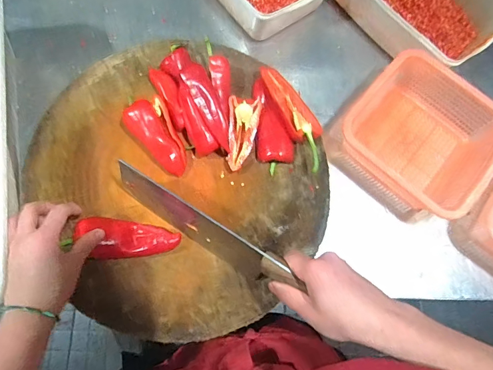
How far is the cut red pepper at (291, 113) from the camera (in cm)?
53.2
